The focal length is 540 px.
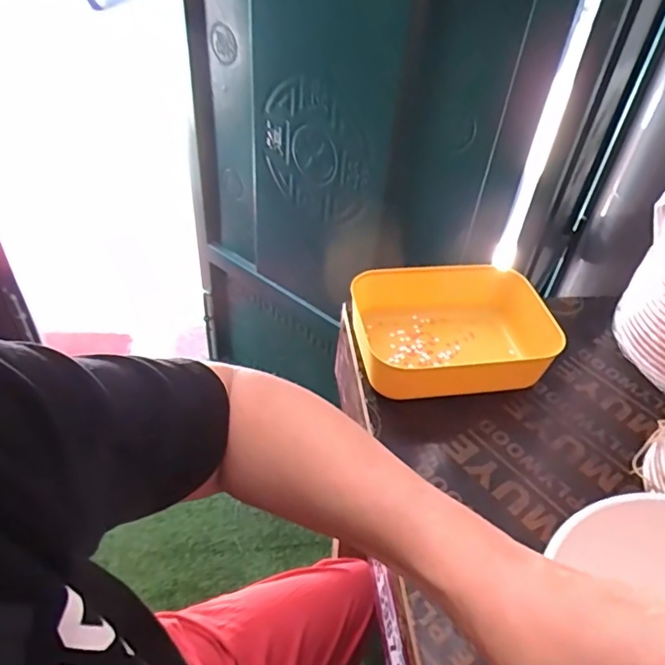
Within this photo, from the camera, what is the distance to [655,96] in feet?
4.203

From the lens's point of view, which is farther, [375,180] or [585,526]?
[375,180]

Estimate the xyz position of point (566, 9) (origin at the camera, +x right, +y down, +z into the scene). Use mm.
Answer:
(267, -369, 619)

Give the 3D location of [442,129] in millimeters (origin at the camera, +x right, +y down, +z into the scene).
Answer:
(168, -310, 828)

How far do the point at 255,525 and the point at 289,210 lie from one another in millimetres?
722

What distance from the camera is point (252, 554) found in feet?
3.991

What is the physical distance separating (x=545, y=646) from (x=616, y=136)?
4.761ft

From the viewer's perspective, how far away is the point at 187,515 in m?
1.283

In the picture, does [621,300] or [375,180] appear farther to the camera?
[375,180]

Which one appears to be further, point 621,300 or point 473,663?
point 621,300

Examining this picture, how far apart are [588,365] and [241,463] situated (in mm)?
414

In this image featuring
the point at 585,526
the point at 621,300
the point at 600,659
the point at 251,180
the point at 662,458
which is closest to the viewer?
the point at 600,659

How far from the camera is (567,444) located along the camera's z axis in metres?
0.493

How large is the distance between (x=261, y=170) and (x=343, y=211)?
0.255 m

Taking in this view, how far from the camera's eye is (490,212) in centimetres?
78.0

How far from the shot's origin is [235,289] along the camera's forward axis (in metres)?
1.393

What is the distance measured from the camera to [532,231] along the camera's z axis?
2.630ft

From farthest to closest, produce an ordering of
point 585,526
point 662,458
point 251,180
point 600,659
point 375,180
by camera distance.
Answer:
point 251,180 > point 375,180 > point 662,458 > point 585,526 > point 600,659

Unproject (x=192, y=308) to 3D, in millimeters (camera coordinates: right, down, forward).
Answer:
(-388, -66, 1502)

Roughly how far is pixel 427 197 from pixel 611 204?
0.838 meters

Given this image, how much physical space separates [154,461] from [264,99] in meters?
0.832

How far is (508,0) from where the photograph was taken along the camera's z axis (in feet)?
2.230

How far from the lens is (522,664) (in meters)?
0.197
